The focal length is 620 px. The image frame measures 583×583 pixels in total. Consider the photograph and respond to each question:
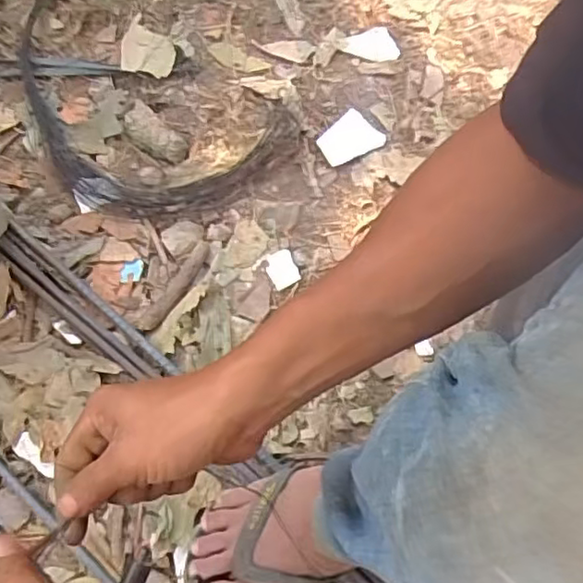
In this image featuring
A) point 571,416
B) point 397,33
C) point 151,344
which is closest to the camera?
point 571,416

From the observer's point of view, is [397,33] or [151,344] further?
[397,33]

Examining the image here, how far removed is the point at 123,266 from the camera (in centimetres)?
71.3

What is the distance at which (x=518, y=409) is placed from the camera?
214 mm

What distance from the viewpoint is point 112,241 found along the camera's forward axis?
28.31 inches

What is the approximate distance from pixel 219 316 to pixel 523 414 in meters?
0.511

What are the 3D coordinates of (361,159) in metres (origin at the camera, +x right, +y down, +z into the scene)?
(0.085, -0.164, 0.769)

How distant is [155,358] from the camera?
67.1 cm

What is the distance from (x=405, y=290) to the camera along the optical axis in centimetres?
36.9

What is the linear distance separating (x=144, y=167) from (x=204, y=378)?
1.487 feet

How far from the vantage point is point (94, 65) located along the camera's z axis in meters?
0.786

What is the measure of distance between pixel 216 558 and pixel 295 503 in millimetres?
86

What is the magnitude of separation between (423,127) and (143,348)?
1.452ft

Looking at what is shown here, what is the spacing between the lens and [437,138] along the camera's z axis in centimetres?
79.5

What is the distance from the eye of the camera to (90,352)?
672 mm

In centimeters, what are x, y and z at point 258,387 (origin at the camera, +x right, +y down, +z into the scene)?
(-2.0, 5.4, 36.1)

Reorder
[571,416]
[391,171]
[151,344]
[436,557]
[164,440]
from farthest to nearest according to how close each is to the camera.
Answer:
[391,171] → [151,344] → [164,440] → [436,557] → [571,416]

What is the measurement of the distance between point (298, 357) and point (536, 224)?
0.155 m

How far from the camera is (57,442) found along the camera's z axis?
2.085 feet

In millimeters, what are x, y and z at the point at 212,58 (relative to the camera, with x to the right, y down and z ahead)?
(-106, -312, 798)

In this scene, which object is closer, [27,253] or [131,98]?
[27,253]

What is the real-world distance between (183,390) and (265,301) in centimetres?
35.9

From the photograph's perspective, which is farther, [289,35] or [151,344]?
[289,35]
